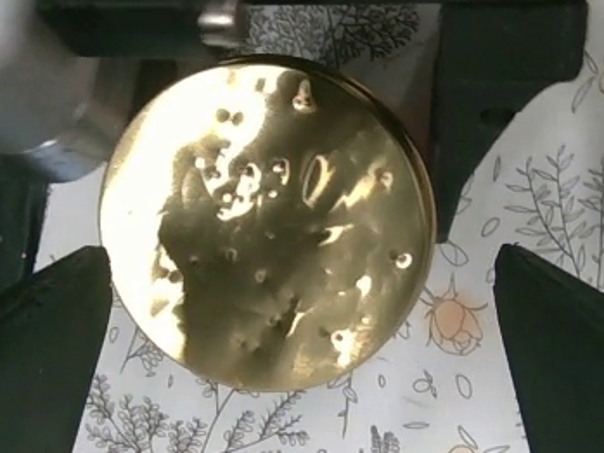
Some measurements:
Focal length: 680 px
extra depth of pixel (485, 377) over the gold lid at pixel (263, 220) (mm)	65
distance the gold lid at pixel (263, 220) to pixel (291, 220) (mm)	7
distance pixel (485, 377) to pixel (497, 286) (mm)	88
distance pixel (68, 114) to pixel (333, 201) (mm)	96
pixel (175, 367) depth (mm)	254
